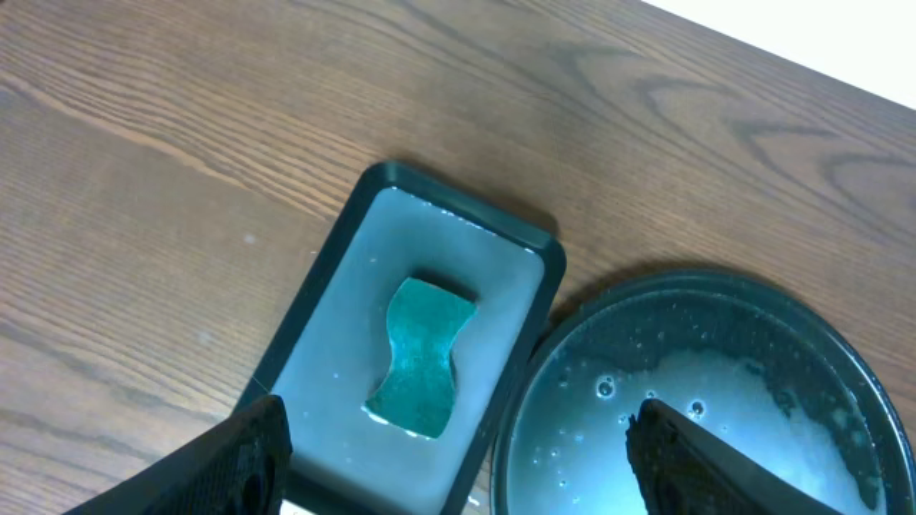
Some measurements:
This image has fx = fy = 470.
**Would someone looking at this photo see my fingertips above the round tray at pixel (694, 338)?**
no

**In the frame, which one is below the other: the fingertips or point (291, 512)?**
point (291, 512)

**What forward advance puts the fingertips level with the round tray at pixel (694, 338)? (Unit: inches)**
10.7 in

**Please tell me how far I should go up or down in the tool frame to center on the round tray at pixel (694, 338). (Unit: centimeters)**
down 17.6 cm

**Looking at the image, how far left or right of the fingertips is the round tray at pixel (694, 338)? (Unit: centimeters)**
right 21.0 cm

